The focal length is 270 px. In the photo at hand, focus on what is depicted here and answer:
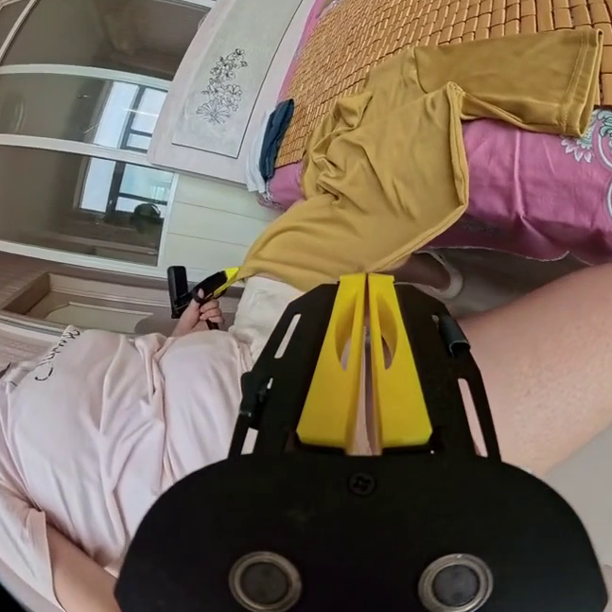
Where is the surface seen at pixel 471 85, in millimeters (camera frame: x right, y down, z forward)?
(179, -254, 196)

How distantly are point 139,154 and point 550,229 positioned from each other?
1.540m

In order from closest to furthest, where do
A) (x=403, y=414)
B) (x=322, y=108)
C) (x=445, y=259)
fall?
(x=403, y=414)
(x=322, y=108)
(x=445, y=259)

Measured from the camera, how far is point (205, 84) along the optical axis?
0.921 meters

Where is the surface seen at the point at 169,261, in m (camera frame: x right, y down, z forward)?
(-0.746, -0.219, 1.358)

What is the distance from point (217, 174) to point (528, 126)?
1.229 metres

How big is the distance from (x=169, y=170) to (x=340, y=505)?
1.411 metres

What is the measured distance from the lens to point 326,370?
0.078m

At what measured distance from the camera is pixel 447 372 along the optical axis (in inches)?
2.71

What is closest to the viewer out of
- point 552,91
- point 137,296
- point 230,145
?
point 552,91

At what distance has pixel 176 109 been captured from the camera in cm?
93.9

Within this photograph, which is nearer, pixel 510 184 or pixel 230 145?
pixel 510 184

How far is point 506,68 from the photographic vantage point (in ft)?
0.499

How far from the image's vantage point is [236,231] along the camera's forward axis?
136.9 centimetres

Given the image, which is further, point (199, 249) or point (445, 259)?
point (199, 249)

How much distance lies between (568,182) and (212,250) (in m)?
1.450

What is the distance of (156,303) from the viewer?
221.4 cm

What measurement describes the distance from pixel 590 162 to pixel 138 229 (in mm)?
1642

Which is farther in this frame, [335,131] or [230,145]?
[230,145]

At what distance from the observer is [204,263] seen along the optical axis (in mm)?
1392

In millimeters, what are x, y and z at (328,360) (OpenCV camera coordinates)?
(7, 17, 80)

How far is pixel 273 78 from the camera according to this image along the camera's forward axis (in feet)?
3.217

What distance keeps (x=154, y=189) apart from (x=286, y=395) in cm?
149.6
